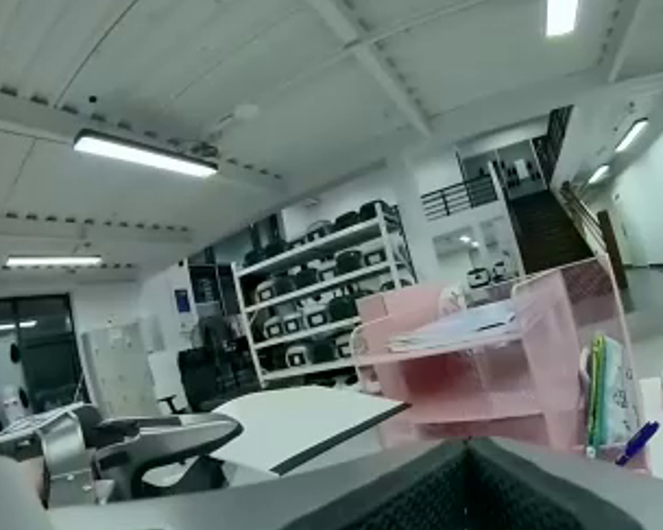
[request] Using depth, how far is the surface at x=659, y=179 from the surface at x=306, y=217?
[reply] ~4.86 m
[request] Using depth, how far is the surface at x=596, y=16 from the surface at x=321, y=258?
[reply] ~3.61 m
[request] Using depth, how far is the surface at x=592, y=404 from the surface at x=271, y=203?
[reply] ~4.40 m
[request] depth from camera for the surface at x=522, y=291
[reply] It's about 0.29 m away.
